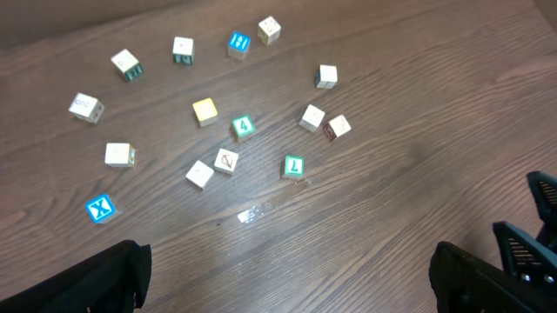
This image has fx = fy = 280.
For the green-faced cube at (128, 65), what's the left/right correction for the gripper?
A. right by 235 mm
B. left by 235 mm
B.
For the wooden cube at (85, 108), what's the left/right correction for the gripper?
A. right by 282 mm
B. left by 282 mm
B.
For the yellow-sided cube at (204, 107), what's the left/right correction for the gripper?
A. right by 118 mm
B. left by 118 mm
B.
gripper pushed 200 mm where it points... still short of the wooden cube at (85, 108)?
A. Yes
B. No
A.
